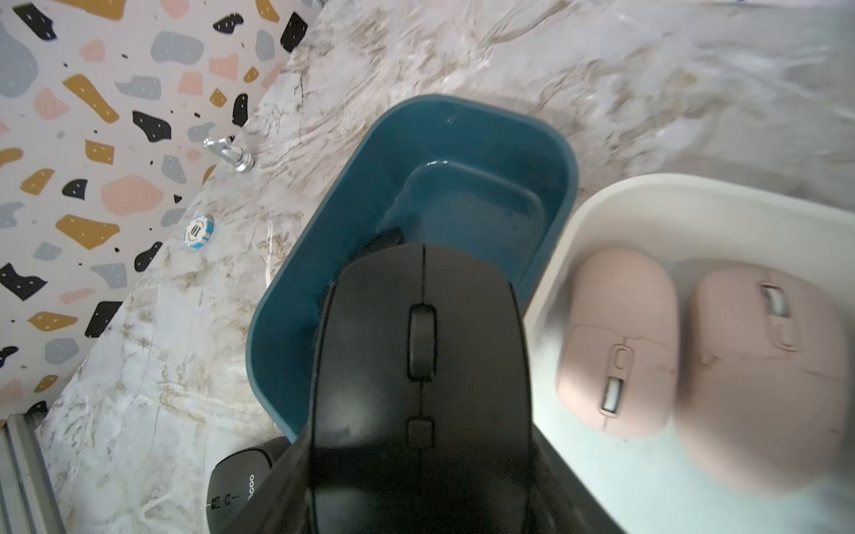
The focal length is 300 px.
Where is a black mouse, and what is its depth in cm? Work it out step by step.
Pixel: (420, 421)
Endpoints: (312, 389), (529, 387)
Size in the image = √((529 - 312)² + (389 - 387)²) = 217 px
Actual size ≈ 5.2 cm
Distance = focal length × actual size / size in the image = 300 × 5.2 / 217 = 7.2 cm
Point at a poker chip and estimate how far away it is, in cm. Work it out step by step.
Pixel: (200, 227)
Endpoints: (193, 248), (204, 215)
Size in the image = √((204 - 193)² + (248 - 215)²) = 35 px
Actual size ≈ 4.1 cm
Distance = focal length × actual size / size in the image = 300 × 4.1 / 35 = 35.1 cm
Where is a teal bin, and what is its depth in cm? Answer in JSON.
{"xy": [458, 171], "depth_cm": 27.0}
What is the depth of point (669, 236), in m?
0.187
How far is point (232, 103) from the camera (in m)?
0.456
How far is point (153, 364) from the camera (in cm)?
33.9
